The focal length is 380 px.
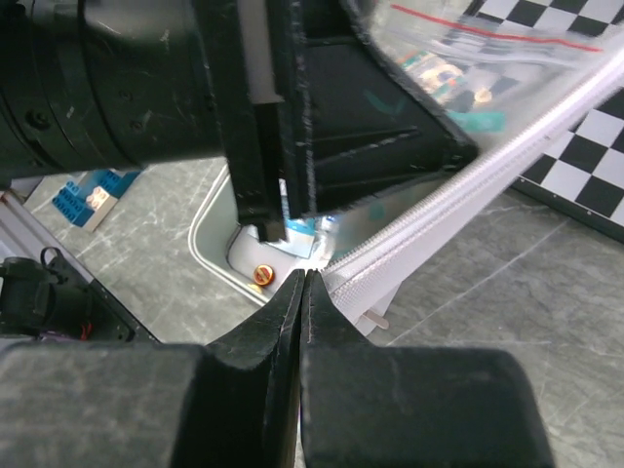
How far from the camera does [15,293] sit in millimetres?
424

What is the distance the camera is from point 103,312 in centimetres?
53.0

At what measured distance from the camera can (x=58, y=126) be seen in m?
0.106

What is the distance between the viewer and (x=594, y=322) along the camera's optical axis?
37.5 centimetres

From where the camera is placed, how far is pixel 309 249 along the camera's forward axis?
0.458 metres

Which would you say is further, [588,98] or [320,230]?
[320,230]

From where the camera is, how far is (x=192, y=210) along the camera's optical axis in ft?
1.802

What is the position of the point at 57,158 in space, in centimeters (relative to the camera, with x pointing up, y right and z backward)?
(2.2, -7.9, -11.4)

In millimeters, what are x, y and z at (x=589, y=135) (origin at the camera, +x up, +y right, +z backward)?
(105, 291, -409)

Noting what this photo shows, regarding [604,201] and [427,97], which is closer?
[427,97]

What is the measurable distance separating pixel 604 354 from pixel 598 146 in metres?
0.213

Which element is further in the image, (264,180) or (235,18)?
(264,180)

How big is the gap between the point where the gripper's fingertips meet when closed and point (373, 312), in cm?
29.8

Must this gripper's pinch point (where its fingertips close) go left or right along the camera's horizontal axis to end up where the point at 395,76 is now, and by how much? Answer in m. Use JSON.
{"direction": "right", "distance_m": 0.031}

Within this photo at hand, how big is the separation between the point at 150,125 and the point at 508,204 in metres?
0.414

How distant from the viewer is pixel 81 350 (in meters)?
0.034

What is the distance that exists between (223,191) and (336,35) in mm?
356

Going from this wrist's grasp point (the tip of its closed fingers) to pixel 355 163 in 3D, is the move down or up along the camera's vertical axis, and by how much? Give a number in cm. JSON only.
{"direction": "up", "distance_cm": 4.5}

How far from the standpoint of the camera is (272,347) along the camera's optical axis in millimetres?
76

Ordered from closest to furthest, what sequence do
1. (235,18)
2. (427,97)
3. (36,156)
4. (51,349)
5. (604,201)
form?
(51,349), (235,18), (36,156), (427,97), (604,201)

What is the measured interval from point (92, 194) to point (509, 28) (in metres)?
0.625

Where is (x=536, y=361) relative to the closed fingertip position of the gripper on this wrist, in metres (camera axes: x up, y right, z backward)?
(-0.110, 0.222, -0.229)

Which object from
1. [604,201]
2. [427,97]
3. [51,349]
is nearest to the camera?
[51,349]

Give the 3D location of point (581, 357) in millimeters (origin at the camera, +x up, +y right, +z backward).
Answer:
(-122, 256, -369)

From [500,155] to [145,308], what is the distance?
50.3 centimetres

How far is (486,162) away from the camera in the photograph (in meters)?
0.148

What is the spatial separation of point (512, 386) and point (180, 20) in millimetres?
112
